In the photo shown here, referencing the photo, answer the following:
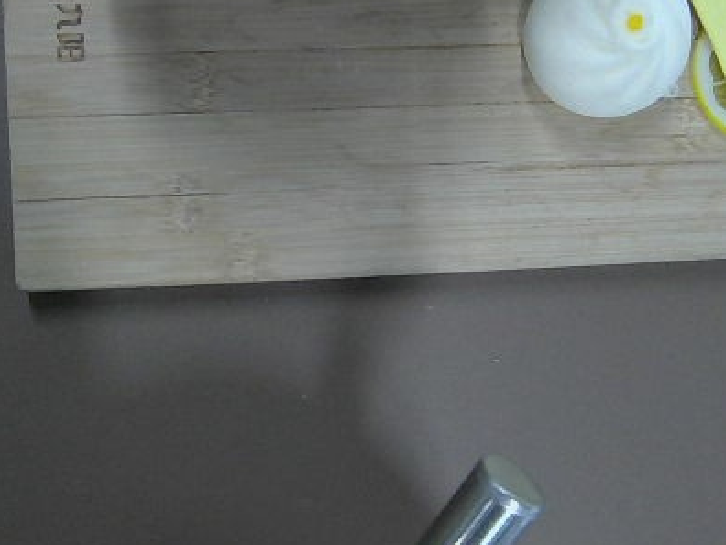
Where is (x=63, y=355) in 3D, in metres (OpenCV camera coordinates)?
(-0.117, 0.032, 0.326)

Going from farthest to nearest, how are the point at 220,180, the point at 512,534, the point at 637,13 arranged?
the point at 220,180 → the point at 637,13 → the point at 512,534

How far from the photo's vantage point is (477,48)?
1.053 ft

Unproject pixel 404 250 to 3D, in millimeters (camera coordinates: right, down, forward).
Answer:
(16, -8, 324)

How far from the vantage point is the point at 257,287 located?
332 millimetres

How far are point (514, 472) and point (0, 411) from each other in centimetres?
20.7

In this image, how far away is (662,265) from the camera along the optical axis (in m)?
0.348

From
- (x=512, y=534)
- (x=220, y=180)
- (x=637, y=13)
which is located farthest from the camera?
(x=220, y=180)

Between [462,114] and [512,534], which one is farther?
[462,114]

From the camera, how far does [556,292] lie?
0.345 metres

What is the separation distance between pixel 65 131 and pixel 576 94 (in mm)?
187

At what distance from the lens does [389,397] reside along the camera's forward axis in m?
0.341

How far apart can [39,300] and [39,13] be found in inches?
4.28

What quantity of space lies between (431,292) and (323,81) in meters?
0.093

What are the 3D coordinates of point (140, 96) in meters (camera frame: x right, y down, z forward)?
(-0.083, -0.065, 0.308)

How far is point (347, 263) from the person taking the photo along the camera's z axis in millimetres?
322

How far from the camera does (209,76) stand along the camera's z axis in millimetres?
310

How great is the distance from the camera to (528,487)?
21.8 cm

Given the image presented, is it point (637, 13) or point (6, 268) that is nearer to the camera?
point (637, 13)

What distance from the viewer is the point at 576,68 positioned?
0.983ft

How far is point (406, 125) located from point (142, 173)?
0.331ft

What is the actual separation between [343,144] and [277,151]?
0.025 metres

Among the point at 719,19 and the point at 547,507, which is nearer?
the point at 719,19
